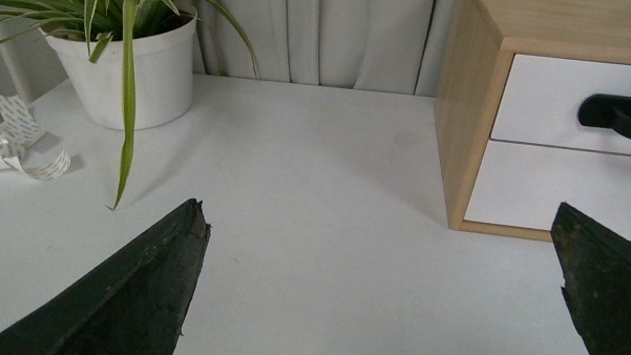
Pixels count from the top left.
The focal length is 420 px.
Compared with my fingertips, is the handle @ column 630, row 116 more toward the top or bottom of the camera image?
top
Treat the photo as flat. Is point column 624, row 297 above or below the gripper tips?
below
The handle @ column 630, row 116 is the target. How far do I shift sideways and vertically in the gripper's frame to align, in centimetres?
right by 21.8 centimetres, down by 7.9 centimetres
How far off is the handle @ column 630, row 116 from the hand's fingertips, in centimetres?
31.0 centimetres
